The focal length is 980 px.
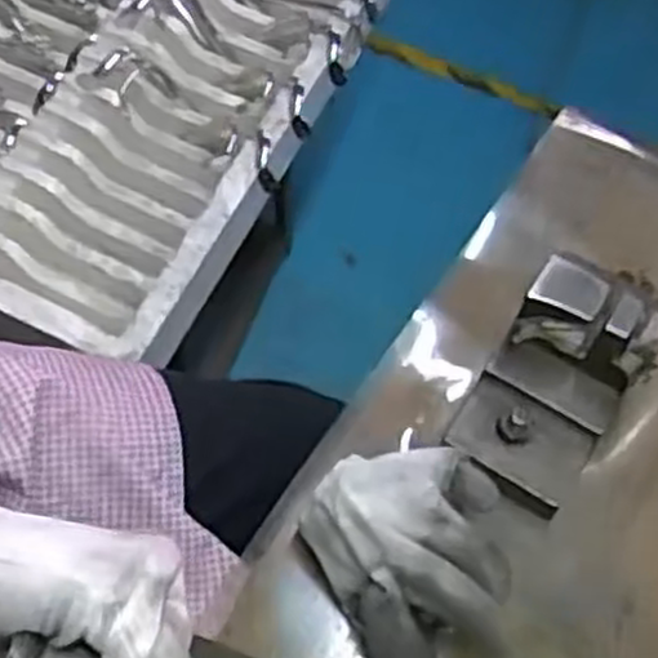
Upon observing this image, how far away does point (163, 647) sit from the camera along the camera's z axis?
29.9 centimetres

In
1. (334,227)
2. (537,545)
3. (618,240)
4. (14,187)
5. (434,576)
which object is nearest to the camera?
(434,576)

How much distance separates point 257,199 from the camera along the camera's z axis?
33.51 inches

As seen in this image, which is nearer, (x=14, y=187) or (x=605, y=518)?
(x=605, y=518)

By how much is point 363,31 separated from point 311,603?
2.172 ft

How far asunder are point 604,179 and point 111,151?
46.2 centimetres

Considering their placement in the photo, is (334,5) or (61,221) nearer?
(61,221)

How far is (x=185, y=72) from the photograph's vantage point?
91.4 cm

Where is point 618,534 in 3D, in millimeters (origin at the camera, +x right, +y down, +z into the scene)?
(139, 99, 487)

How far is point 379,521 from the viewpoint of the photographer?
1.368ft

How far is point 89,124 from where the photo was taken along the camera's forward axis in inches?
33.91

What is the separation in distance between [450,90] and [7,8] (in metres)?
0.860

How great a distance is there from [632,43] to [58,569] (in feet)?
6.824

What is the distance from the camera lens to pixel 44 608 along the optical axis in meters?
0.298

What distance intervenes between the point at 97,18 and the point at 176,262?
291 millimetres

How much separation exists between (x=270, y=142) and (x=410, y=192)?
0.677 m

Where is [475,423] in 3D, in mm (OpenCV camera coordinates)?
(71, 46, 488)

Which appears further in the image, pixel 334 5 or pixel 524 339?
pixel 334 5

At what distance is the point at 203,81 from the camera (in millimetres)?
921

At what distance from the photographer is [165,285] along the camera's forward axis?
0.789 meters

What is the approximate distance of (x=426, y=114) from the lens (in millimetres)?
1576

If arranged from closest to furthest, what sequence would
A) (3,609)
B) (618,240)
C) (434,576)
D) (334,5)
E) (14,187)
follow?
(3,609)
(434,576)
(618,240)
(14,187)
(334,5)

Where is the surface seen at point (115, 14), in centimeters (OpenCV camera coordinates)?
(-20.5, -30.2, 91.7)
